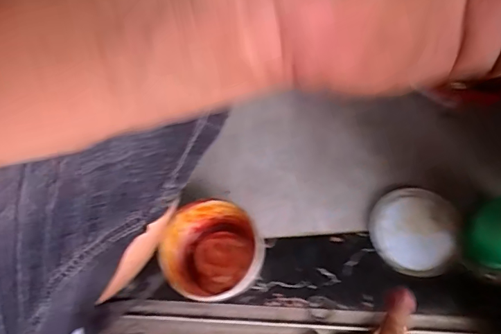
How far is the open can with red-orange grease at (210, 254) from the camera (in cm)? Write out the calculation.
Opposite edges: (157, 251), (265, 252)
Actual size: about 13.9 cm
Size in the image = sqrt((265 - 157)^2 + (252 - 251)^2) = 108 px
Focal length: about 440 px
Depth = focal length * actual size / size in the image = 440 * 13.9 / 108 = 56.6 cm
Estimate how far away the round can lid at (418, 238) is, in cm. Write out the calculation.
Opposite edges: (367, 228), (458, 228)
Actual size: about 12.8 cm
Size in the image = 458 - 367 = 91 px
Depth = focal length * actual size / size in the image = 440 * 12.8 / 91 = 61.9 cm
